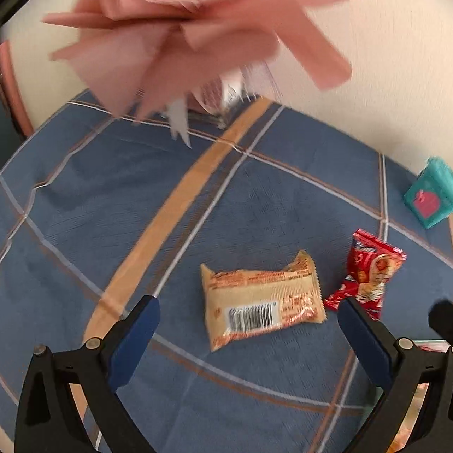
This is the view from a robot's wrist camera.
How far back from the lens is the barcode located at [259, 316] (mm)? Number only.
149
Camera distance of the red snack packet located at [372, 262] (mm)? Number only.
167
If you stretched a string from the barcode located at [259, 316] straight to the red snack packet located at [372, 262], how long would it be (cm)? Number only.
10.9
